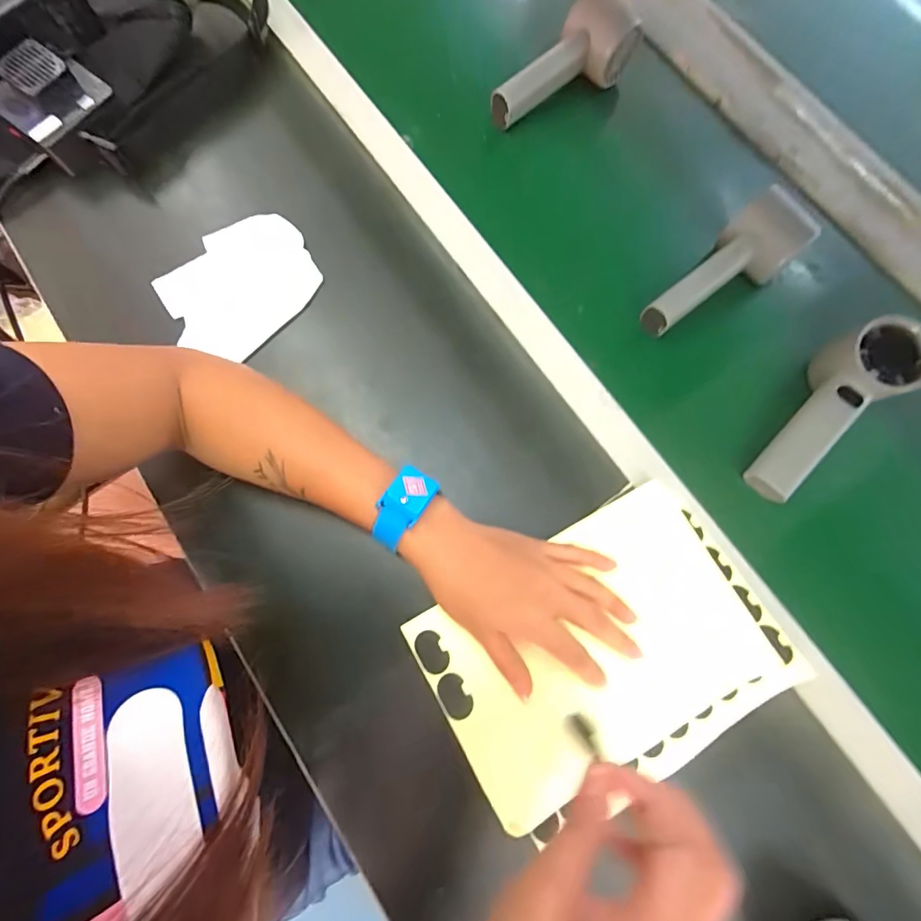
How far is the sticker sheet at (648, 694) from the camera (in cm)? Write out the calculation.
Edges: (460, 748), (744, 580)
True size ≈ 22.9 cm
Size in pixels = √((744 − 460)² + (748 − 580)²) = 330 px
Focal length ≈ 450 px
Distance = focal length × true size / size in pixels = 450 × 22.9 / 330 = 31.2 cm
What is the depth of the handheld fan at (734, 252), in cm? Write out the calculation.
Edges: (653, 337), (800, 203)
True size ≈ 16.2 cm
Size in pixels = √((800 − 653)² + (337 − 203)²) = 199 px
Distance = focal length × true size / size in pixels = 450 × 16.2 / 199 = 36.6 cm
